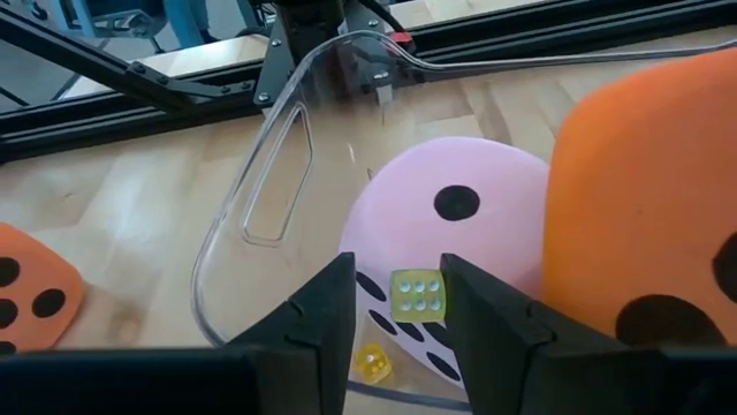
**What distance is point x=90, y=340 from the camera at?
A: 35 centimeters B: 53 centimeters C: 23 centimeters**
C

**So how much further back is point x=355, y=92 than point x=652, y=176, then?
A: 17 centimeters B: 37 centimeters C: 25 centimeters**
C

**how far away is point x=63, y=224 from the camera in this shot
A: 30 centimeters B: 20 centimeters**
A

**The small yellow-green die at x=417, y=295 is how far from the camera?
A: 19 centimeters B: 36 centimeters C: 5 centimeters D: 10 centimeters**
D

**In this picture, how far from the camera is point x=192, y=253?
A: 26 centimeters B: 39 centimeters**
A

**Please give distance of the small yellow-green die at x=417, y=295 from point x=63, y=224.
A: 33 centimeters B: 62 centimeters**
A

**Need depth of point x=602, y=229 from the camera.
A: 6 centimeters B: 9 centimeters C: 4 centimeters**
B

**how far is it point x=602, y=229 to point x=90, y=340
A: 14 centimeters B: 114 centimeters C: 28 centimeters D: 56 centimeters**
C

